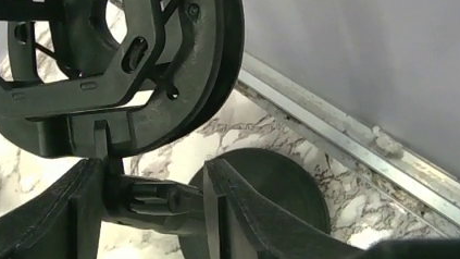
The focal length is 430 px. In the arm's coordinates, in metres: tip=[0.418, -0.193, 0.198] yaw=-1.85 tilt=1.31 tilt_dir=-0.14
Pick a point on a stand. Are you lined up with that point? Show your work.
Stand: at (277, 188)
Where the gripper would land if lowered straight down: (158, 172)
Gap right in the picture ≈ 0.004 m
Gap up in the picture ≈ 0.027 m, after correcting for the viewing angle (in raw pixels, the point is below the landing spot)
Picture right, in the arm's axes = (cos(yaw), sin(yaw)) = (cos(-1.85), sin(-1.85)) = (-0.276, -0.961)
Picture up, in the arm's axes = (-sin(yaw), cos(yaw)) = (0.961, -0.276)
Move = gap right × picture right + gap up × picture up = 0.004 × (-0.276, -0.961) + 0.027 × (0.961, -0.276) = (0.025, -0.011) m
Target = tip + move = (0.418, -0.193) + (0.025, -0.011) = (0.443, -0.204) m
Length of the move = √(0.025² + (-0.011)²) = 0.027 m
Lined up (within 0.02 m)? 0.027 ≥ 0.02, so no
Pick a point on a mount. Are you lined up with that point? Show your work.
Mount: at (92, 14)
Where the gripper would land if lowered straight down: (158, 172)
Gap right in the picture ≈ -0.024 m
Gap up in the picture ≈ 0.067 m
Picture right, in the arm's axes = (cos(yaw), sin(yaw)) = (cos(-1.85), sin(-1.85)) = (-0.276, -0.961)
Picture up, in the arm's axes = (-sin(yaw), cos(yaw)) = (0.961, -0.276)
Move = gap right × picture right + gap up × picture up = -0.024 × (-0.276, -0.961) + 0.067 × (0.961, -0.276) = (0.071, 0.005) m
Target = tip + move = (0.418, -0.193) + (0.071, 0.005) = (0.489, -0.188) m
Length of the move = √(0.071² + 0.005²) = 0.071 m
Lined up (within 0.02 m)? 0.071 ≥ 0.02, so no
